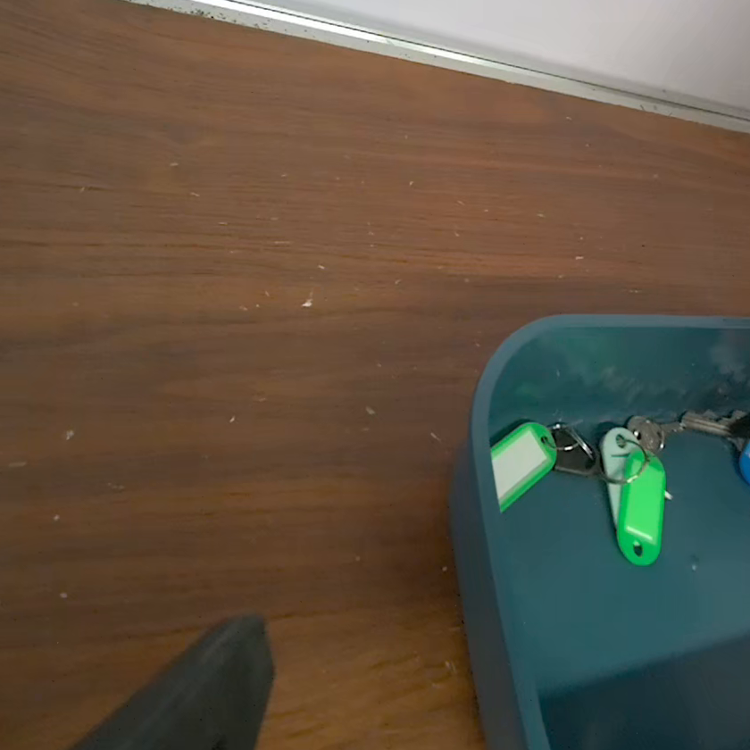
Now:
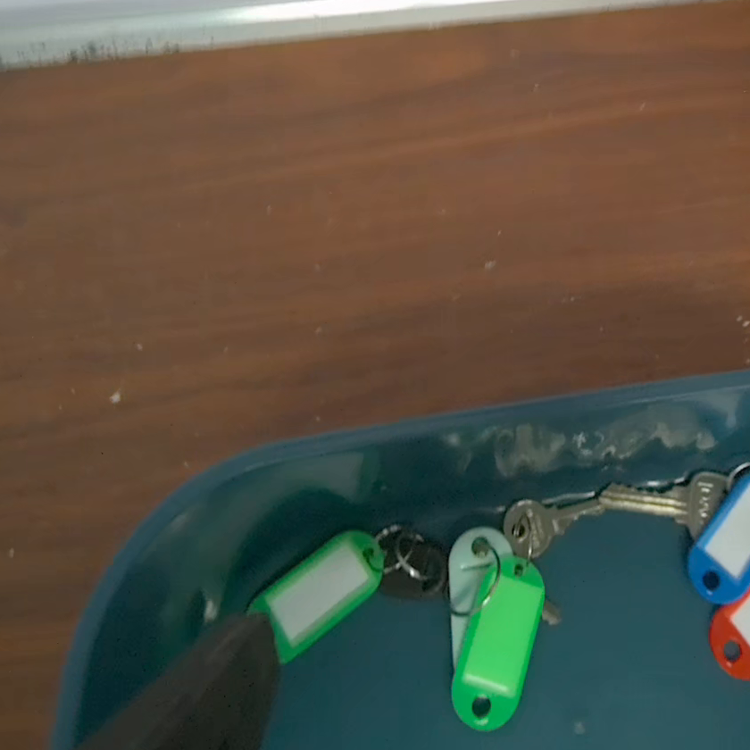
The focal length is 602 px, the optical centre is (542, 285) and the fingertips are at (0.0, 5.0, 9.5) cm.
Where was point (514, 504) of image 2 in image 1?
[631, 417]
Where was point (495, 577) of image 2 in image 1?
[635, 461]
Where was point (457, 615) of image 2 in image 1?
[616, 484]
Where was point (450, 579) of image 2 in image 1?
[604, 460]
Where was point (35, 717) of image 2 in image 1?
[281, 556]
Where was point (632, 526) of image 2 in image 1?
[702, 441]
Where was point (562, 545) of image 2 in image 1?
[664, 450]
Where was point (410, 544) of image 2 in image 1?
[570, 437]
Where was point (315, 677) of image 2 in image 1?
[522, 525]
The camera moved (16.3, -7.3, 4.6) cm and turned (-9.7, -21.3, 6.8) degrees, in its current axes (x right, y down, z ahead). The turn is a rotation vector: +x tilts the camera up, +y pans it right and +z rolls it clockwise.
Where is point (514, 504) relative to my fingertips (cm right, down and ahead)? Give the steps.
Match in image 1: (631, 417)
Lens distortion: small
With the camera's turn undone = (631, 417) rotated by (9.7, 21.3, -6.8) degrees = (892, 296)
Shift in x = 892 - 514 = 378 px
Pixels from centre = 892 - 542 = 350 px
Depth = (focal length * move right - pixels from centre * move ahead) / shift = (602 * 16.3 - 350 * 4.6) / 378 = (9812.6 - 1610) / 378 = 8202.6 / 378 = 21.7 cm
Right of the camera ≈ -1.0 cm
Down from the camera ≈ 7.3 cm
Offset = (right, down, depth) - fingertips = (-1.0, 7.3, 21.7) - (0.0, 5.0, 9.5) = (-1.0, 2.3, 12.2) cm
If I closed now, would that point be between the fingertips? no
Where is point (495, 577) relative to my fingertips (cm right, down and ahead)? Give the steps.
Match in image 1: (635, 461)
Lens distortion: small
With the camera's turn undone = (635, 461) rotated by (9.7, 21.3, -6.8) degrees = (900, 343)
Shift in x = 900 - 495 = 405 px
Pixels from centre = 900 - 542 = 358 px
Depth = (focal length * move right - pixels from centre * move ahead) / shift = (602 * 16.3 - 358 * 4.6) / 405 = (9812.6 - 1646.8) / 405 = 8165.8 / 405 = 20.2 cm
Right of the camera ≈ -1.6 cm
Down from the camera ≈ 9.1 cm
Offset = (right, down, depth) - fingertips = (-1.6, 9.1, 20.2) - (0.0, 5.0, 9.5) = (-1.6, 4.1, 10.7) cm
If I closed now, would that point be between the fingertips? no
